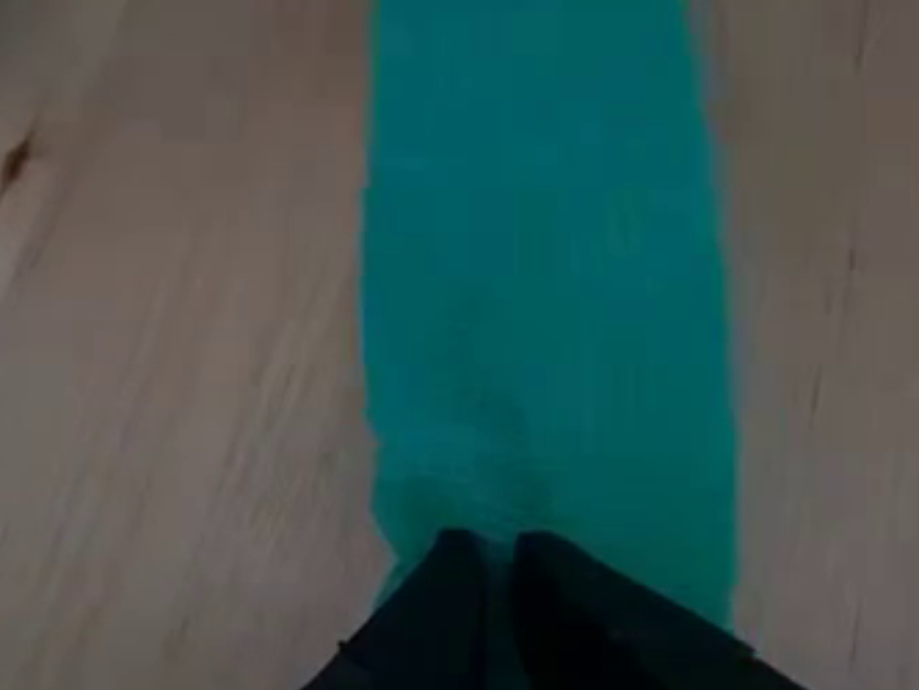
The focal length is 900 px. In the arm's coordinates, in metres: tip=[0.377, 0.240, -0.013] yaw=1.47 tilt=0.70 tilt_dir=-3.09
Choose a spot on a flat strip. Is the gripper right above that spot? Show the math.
Flat strip: pixel (553, 492)
Going straight down, the gripper lands at: (519, 578)
Error right in the picture ≈ 0.004 m
Error up in the picture ≈ 0.008 m
Picture right, in the arm's axes = (cos(yaw), sin(yaw)) = (cos(1.47), sin(1.47)) = (0.101, 0.995)
Picture up, in the arm's axes = (-sin(yaw), cos(yaw)) = (-0.995, 0.101)
Move = error right × picture right + error up × picture up = 0.004 × (0.101, 0.995) + 0.008 × (-0.995, 0.101) = (-0.008, 0.005) m
Goal = tip + move = (0.377, 0.240) + (-0.008, 0.005) = (0.369, 0.245) m
Length of the move = √((-0.008)² + 0.005²) = 0.009 m
Lined up (within 0.02 m)? 0.009 < 0.02, so yes
